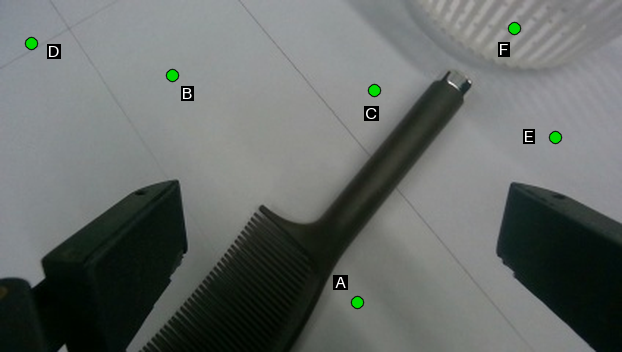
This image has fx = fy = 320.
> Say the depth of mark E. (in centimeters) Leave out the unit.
16.8
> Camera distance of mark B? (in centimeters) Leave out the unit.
18.1
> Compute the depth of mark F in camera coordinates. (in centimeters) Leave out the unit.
14.7
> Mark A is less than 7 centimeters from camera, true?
no
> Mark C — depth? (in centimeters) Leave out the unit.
17.7
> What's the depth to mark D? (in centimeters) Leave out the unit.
18.8
